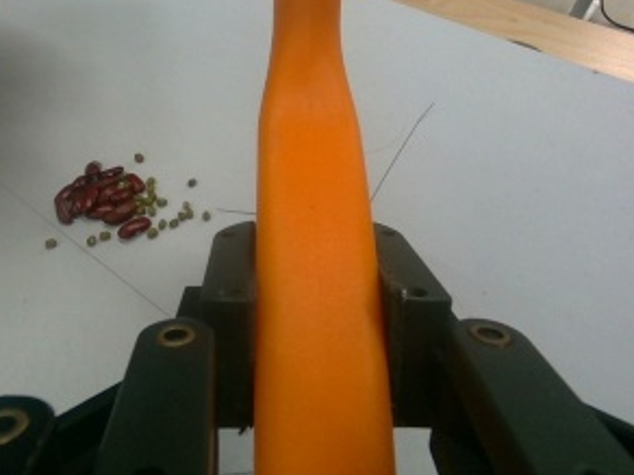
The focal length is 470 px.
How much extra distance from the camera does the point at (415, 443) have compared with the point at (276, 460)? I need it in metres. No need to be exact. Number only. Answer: 0.11
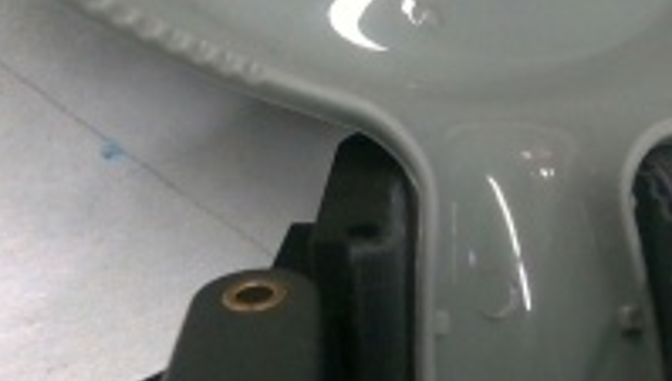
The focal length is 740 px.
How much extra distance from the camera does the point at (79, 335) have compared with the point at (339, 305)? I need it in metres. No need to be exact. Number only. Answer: 0.03
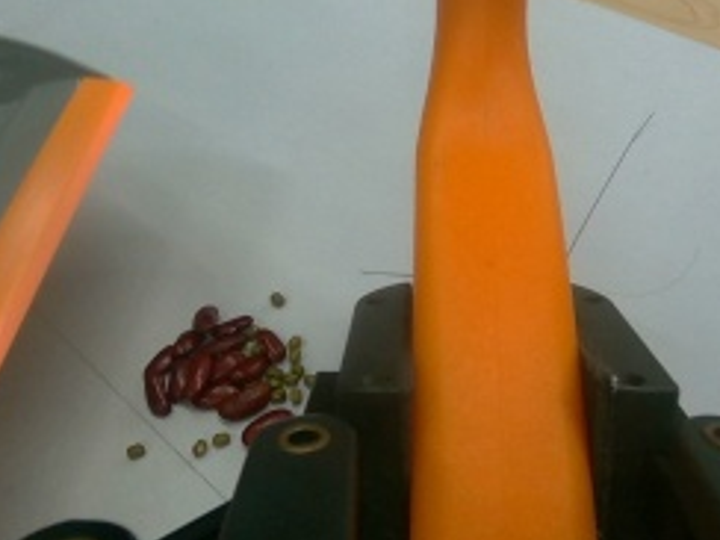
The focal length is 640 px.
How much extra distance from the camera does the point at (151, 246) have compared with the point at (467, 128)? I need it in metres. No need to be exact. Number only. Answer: 0.14
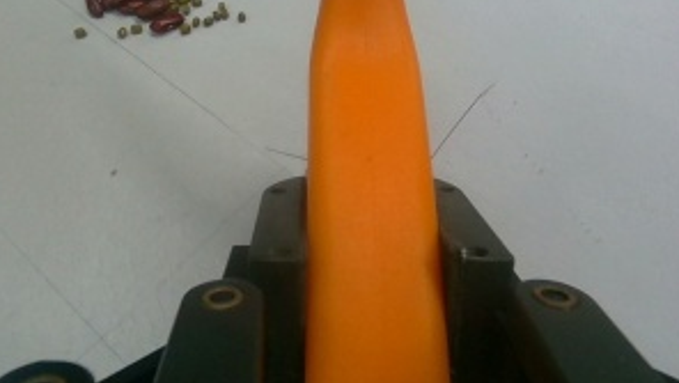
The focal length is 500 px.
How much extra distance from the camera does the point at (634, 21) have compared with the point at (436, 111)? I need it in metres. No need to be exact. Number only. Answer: 0.04
